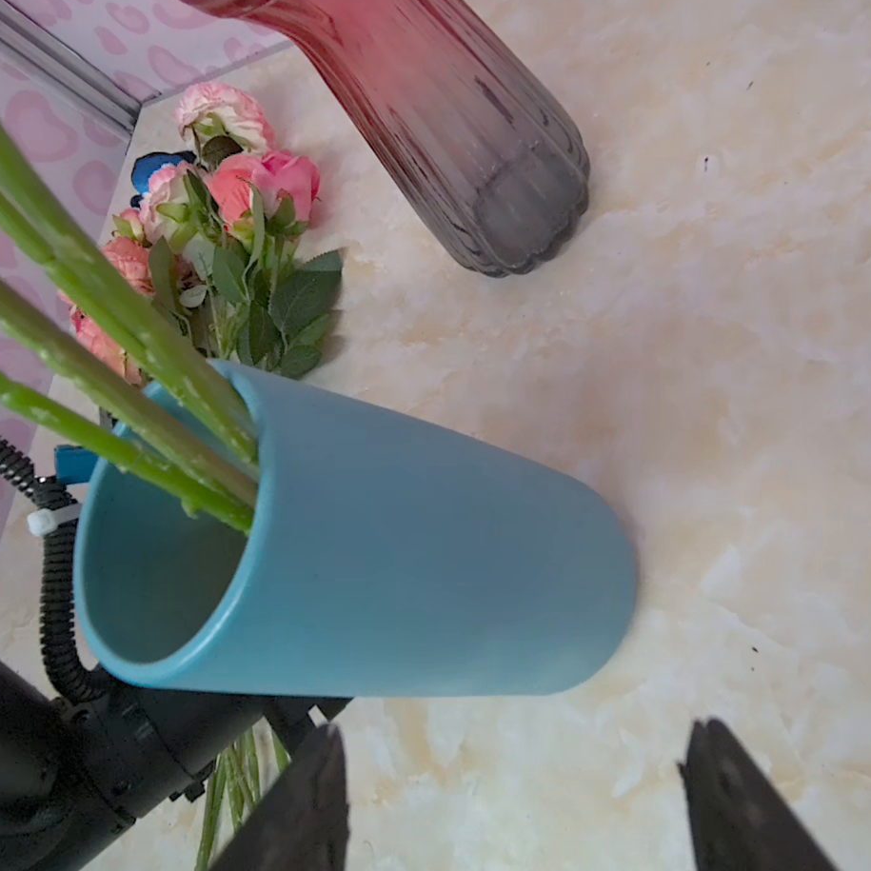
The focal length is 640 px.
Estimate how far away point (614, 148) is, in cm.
39.2
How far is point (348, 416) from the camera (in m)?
0.182
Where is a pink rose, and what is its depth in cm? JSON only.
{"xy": [216, 111], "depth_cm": 51.4}
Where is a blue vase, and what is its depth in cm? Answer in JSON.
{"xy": [432, 567], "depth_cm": 19.1}
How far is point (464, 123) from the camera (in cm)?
30.4
